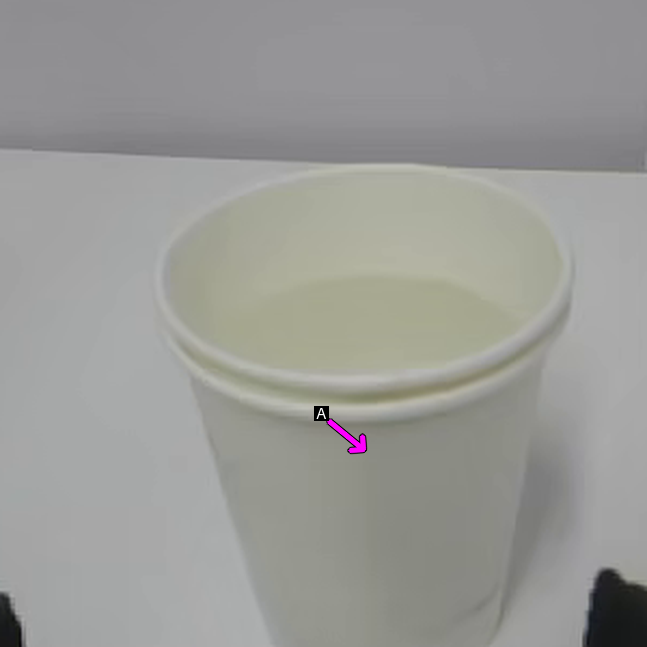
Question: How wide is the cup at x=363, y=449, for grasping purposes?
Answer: about 6.0 centimetres

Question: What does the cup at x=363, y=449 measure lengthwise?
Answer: about 10.3 centimetres

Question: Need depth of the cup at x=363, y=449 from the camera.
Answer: about 16.3 centimetres

